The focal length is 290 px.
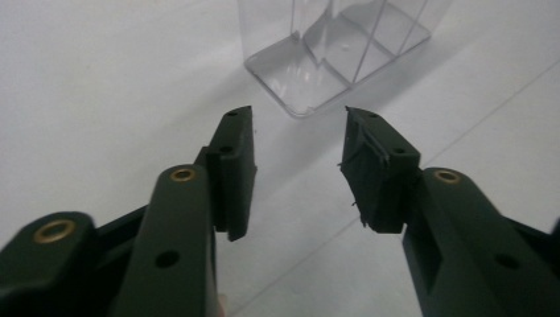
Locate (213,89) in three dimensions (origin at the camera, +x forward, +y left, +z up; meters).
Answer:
(0.173, 0.040, 0.042)

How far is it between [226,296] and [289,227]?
0.132 ft

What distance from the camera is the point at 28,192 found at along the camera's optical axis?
137 mm

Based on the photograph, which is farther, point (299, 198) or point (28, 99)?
point (28, 99)

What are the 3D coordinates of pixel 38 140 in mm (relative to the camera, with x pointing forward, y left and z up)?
(151, 128, 10)

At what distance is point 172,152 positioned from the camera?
0.15 metres

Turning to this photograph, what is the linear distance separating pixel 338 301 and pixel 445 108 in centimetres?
12.9

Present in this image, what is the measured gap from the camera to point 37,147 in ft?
0.49

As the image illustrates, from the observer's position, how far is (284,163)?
0.497ft

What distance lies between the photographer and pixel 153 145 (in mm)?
153

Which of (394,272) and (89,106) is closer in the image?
(394,272)

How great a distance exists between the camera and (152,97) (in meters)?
0.17

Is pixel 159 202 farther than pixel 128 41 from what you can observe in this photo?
No

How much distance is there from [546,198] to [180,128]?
19.7 cm

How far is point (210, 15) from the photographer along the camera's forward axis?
0.671 feet

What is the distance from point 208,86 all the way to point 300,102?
5.7 cm

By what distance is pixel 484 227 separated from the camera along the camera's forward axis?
60 millimetres

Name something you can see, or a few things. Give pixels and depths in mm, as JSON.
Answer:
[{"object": "container", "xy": [330, 54], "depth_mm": 188}]
